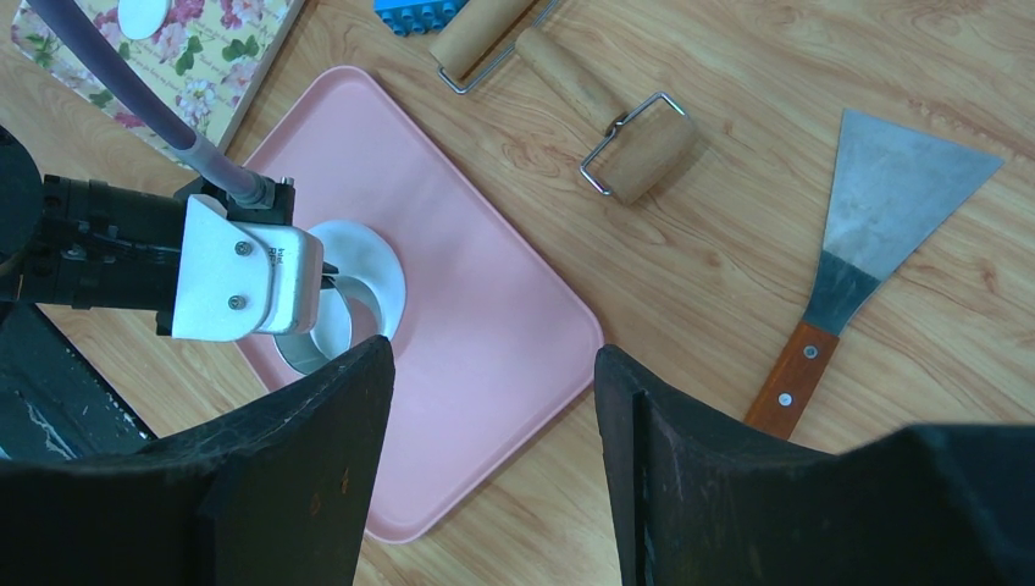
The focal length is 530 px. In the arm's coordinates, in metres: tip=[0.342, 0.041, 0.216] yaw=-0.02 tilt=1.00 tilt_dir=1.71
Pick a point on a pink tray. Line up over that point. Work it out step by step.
Pink tray: pixel (497, 342)
Where the gripper would land: (580, 347)
Offset right in the image ≈ -0.057 m
Offset up in the image ≈ 0.003 m
Image right, in the arm's axes = (cos(yaw), sin(yaw)) = (cos(-0.02), sin(-0.02)) = (1.000, -0.020)
Image up, in the arm's axes = (-sin(yaw), cos(yaw)) = (0.020, 1.000)
Move = offset right × image right + offset up × image up = -0.057 × (1.000, -0.020) + 0.003 × (0.020, 1.000) = (-0.057, 0.004) m
New position = tip + move = (0.342, 0.041) + (-0.057, 0.004) = (0.285, 0.045) m
Length of the move = √((-0.057)² + 0.004²) = 0.057 m
Lined up before moving (within 0.02 m)? 0.057 ≥ 0.02, so no
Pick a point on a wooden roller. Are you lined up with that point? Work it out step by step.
Wooden roller: pixel (551, 61)
Where the gripper would land: (580, 347)
Offset right in the image ≈ -0.014 m
Offset up in the image ≈ 0.187 m
Image right, in the arm's axes = (cos(yaw), sin(yaw)) = (cos(-0.02), sin(-0.02)) = (1.000, -0.020)
Image up, in the arm's axes = (-sin(yaw), cos(yaw)) = (0.020, 1.000)
Move = offset right × image right + offset up × image up = -0.014 × (1.000, -0.020) + 0.187 × (0.020, 1.000) = (-0.010, 0.187) m
New position = tip + move = (0.342, 0.041) + (-0.010, 0.187) = (0.332, 0.228) m
Length of the move = √((-0.010)² + 0.187²) = 0.187 m
Lined up (within 0.02 m)? 0.187 ≥ 0.02, so no
